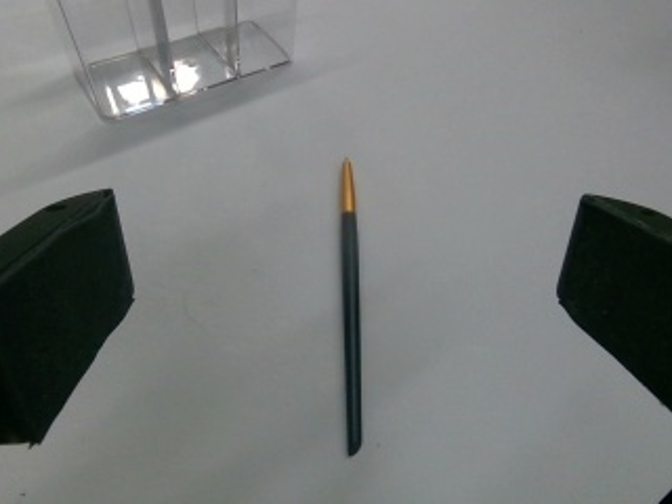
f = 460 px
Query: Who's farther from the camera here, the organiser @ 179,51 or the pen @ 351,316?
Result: the organiser
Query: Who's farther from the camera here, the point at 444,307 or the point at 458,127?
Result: the point at 458,127
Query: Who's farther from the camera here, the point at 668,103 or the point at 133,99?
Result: the point at 668,103
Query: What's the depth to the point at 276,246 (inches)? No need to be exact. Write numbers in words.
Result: eight inches
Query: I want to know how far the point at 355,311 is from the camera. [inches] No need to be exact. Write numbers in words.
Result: eight inches
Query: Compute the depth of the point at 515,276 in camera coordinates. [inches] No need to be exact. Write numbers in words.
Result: nine inches
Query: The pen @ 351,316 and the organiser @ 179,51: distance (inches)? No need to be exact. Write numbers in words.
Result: seven inches
